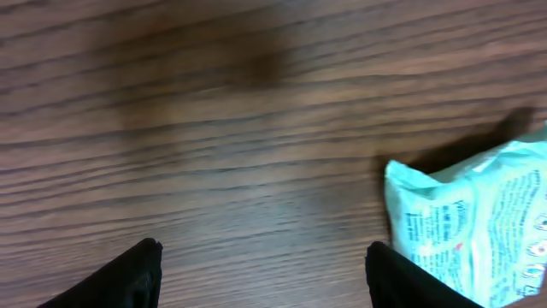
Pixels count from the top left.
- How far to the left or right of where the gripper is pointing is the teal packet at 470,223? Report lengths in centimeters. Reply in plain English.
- The sideways correction needed to align the end effector with the teal packet at 470,223 is 8.6 cm to the right.
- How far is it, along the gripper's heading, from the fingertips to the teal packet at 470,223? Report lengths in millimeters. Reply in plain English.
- In the gripper's forward direction, the gap from the tips to the teal packet at 470,223 measures 24 mm.
